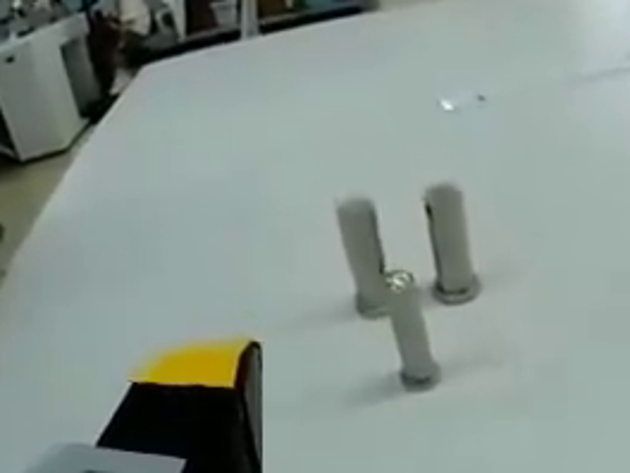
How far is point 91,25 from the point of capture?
127.94 inches

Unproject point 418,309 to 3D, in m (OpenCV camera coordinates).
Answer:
(0.042, 0.031, 0.207)

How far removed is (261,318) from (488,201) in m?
0.173

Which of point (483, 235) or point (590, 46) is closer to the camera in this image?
point (483, 235)

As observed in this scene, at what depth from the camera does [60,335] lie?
317mm

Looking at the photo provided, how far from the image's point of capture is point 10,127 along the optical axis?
2.955m

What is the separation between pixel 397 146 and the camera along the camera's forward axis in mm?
439

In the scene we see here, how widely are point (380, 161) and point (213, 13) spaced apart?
16.413 ft

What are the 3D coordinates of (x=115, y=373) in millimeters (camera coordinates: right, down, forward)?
(-122, 85, 280)

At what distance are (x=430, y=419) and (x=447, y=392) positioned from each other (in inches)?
0.65

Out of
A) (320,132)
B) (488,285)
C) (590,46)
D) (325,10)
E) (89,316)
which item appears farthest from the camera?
(325,10)

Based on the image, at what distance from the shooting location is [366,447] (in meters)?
0.210

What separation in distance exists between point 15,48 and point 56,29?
435 millimetres

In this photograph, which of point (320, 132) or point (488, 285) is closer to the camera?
point (488, 285)

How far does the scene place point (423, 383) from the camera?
23.1cm

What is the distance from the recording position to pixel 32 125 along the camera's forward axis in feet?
9.714

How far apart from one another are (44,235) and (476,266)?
0.393 meters

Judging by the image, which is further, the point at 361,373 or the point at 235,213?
the point at 235,213

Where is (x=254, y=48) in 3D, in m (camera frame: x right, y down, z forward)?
(-0.126, -0.345, 0.911)

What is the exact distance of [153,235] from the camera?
1.321 ft

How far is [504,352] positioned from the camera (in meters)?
0.231

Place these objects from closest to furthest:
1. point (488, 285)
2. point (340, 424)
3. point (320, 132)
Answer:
point (340, 424), point (488, 285), point (320, 132)

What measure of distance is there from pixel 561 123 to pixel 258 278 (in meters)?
0.295
